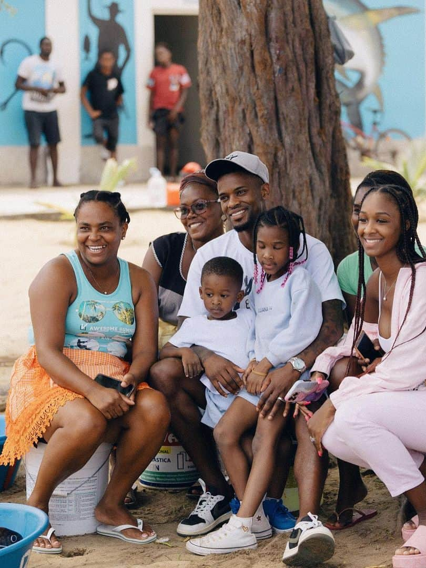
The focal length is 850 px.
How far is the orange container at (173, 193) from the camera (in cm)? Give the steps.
Edge pixels: (173, 182), (173, 207)
Real span ≈ 34.7 cm
Apparent span = 207 - 182 = 25 px
Distance from the camera = focal length · real span / apparent span = 850 · 34.7 / 25 = 1179.8 cm
